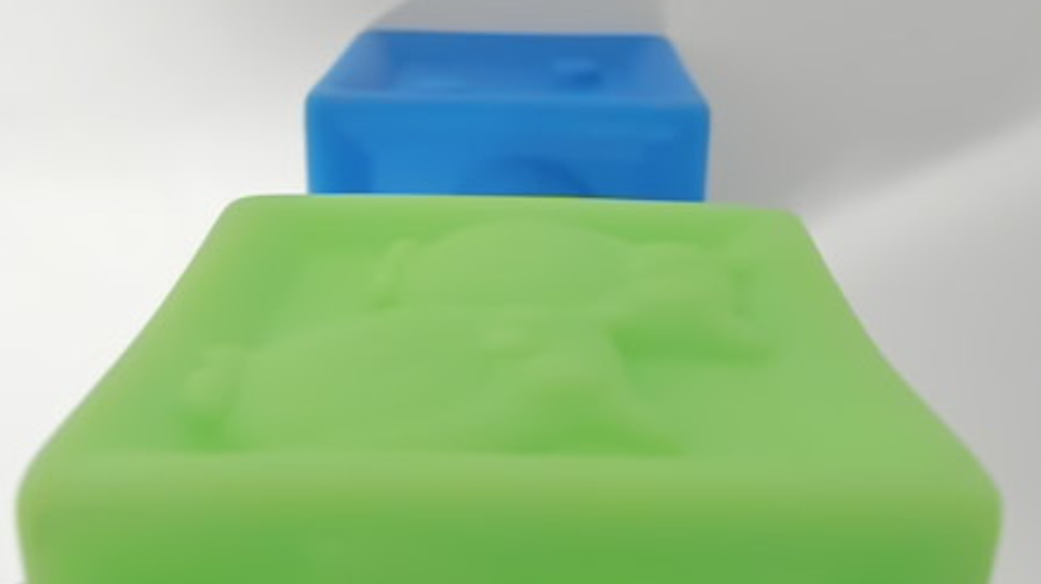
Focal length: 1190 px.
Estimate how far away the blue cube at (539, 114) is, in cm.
16.1
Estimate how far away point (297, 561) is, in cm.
7.0
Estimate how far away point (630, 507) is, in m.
0.070
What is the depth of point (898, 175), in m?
0.215
